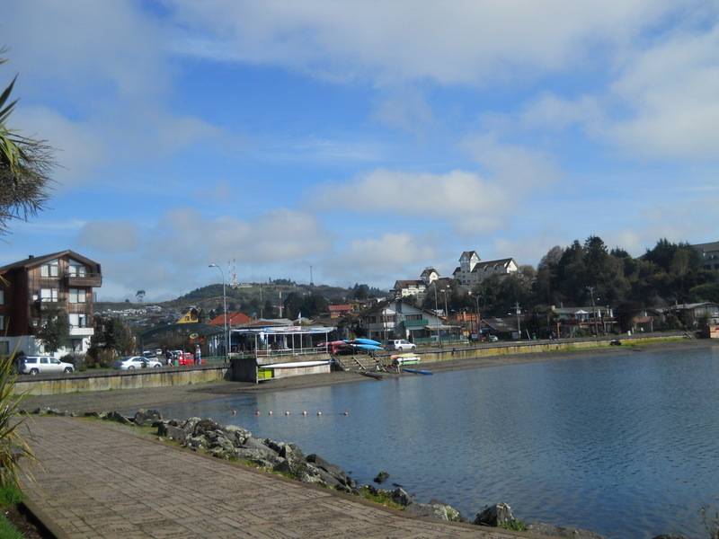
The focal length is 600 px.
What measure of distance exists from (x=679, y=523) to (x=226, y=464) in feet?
36.6

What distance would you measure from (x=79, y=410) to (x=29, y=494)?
29.9m

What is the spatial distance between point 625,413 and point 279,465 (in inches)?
968

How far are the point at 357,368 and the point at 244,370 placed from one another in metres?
13.8

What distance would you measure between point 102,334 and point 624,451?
52695 mm

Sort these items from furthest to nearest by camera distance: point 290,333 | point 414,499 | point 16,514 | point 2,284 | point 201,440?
point 290,333 > point 2,284 > point 201,440 > point 414,499 > point 16,514

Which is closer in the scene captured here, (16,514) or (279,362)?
(16,514)

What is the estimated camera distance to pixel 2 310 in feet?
190

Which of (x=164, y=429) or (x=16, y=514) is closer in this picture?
(x=16, y=514)

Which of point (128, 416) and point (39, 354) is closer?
point (128, 416)

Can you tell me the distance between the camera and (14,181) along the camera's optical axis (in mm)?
8148

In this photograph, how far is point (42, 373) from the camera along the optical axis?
47.8 metres

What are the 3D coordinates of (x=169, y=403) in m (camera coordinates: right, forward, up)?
(-13.65, 43.41, -9.65)

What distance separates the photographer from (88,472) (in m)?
13.0

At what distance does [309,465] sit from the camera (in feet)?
54.7

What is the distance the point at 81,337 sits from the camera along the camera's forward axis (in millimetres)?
61969

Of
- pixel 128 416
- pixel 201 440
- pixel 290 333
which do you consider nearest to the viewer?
pixel 201 440

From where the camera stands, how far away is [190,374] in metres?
53.7

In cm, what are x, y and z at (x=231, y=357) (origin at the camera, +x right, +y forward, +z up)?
(-1325, 6253, -907)

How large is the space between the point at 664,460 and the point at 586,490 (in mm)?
5453

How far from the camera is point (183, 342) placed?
76.4 meters

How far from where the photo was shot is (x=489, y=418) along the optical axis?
107ft

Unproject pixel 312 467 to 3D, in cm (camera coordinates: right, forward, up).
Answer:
(-129, 1647, -540)
